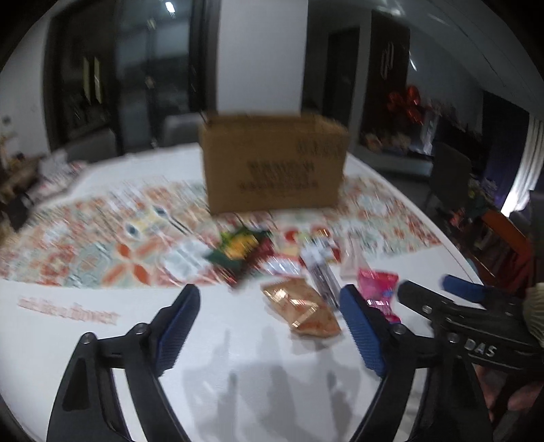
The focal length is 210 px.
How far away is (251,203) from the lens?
1.122ft

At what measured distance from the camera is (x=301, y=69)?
1125mm

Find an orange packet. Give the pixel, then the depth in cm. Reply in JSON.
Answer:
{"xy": [301, 306], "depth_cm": 18.6}

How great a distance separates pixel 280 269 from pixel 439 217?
217.8 cm

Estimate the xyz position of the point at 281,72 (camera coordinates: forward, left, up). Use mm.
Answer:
(1128, -78, 1082)

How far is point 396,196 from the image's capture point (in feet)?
1.505

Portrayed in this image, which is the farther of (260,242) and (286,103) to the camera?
(286,103)

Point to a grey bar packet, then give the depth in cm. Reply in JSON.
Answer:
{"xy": [321, 272], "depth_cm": 24.8}

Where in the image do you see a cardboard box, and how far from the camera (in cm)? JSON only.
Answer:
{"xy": [273, 163], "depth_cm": 29.9}

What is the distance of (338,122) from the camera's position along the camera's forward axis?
9.051ft

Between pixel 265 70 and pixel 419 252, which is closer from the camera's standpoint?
pixel 419 252

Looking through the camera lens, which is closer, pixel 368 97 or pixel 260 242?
pixel 260 242

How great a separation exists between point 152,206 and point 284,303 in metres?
0.321

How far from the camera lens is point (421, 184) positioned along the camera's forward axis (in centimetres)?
252.3

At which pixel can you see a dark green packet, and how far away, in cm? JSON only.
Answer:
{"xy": [238, 246], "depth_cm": 24.9}

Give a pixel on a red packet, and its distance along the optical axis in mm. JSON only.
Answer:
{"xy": [379, 289], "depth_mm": 219}

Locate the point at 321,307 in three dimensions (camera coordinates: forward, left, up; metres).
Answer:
(0.186, -0.050, -0.072)

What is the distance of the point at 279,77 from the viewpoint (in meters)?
1.149

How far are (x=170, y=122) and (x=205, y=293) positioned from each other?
70.6cm

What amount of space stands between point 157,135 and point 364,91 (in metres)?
2.339

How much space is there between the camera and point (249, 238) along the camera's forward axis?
0.264 meters

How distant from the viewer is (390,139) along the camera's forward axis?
7.398 ft
